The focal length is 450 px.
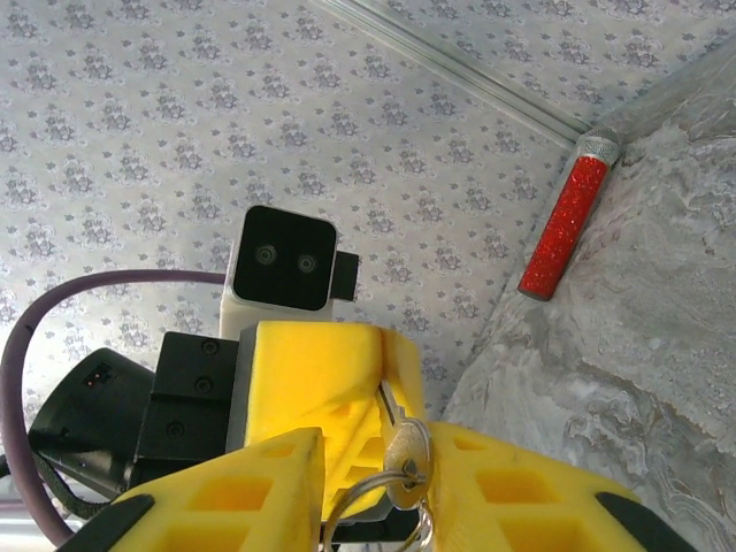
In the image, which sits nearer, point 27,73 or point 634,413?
point 634,413

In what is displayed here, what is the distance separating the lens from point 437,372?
2.461 ft

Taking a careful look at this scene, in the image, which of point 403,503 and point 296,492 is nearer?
point 296,492

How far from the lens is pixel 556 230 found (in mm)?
550

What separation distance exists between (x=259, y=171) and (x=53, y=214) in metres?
0.33

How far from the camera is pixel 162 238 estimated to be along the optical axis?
0.72m

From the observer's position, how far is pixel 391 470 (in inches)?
3.51

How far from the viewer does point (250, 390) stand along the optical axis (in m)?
0.11

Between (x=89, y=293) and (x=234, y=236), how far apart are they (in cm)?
24.5

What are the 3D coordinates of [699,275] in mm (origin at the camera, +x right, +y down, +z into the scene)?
(254, -1, 342)

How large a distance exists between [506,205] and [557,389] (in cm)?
41.0

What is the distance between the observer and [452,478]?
0.07 m

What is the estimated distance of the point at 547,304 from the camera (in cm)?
55.1

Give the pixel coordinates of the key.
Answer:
[403,462]

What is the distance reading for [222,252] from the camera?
0.72 metres

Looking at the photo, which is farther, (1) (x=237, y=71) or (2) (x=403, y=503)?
(1) (x=237, y=71)

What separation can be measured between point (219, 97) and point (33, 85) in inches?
11.64

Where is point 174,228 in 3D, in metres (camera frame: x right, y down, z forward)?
(-0.315, -0.078, 0.722)
